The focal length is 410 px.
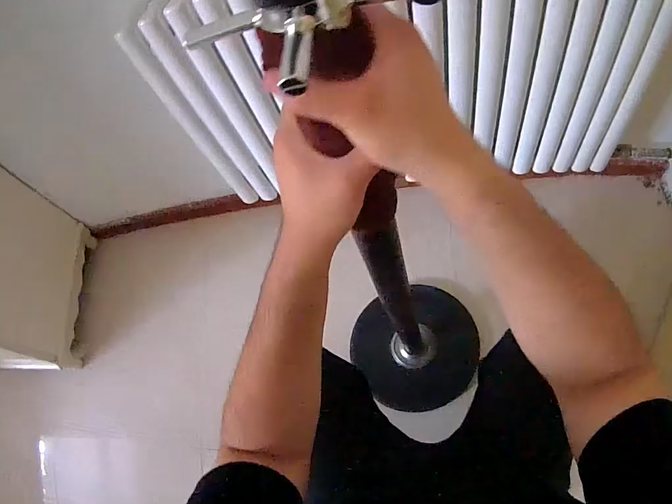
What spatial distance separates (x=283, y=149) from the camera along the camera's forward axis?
0.945ft

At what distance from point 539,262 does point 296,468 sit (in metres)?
0.29

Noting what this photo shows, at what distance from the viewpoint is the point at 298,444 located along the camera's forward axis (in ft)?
1.18

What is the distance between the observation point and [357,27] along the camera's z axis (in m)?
0.21

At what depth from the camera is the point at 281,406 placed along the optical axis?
349 millimetres

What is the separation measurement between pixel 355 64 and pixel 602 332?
0.841 feet

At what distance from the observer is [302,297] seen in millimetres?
330

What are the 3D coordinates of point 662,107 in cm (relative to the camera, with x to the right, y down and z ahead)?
(92.1, -45.0, 84.3)

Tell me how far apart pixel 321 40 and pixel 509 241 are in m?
0.17

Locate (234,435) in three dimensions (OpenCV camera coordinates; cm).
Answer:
(-10.4, 17.5, 35.9)

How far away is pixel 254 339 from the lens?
0.35 meters

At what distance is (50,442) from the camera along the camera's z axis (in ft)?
6.98

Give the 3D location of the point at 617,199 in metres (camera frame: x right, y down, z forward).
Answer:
(0.867, -0.183, 1.046)

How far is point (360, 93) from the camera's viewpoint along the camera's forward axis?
214 mm

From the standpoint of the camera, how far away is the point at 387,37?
207 millimetres
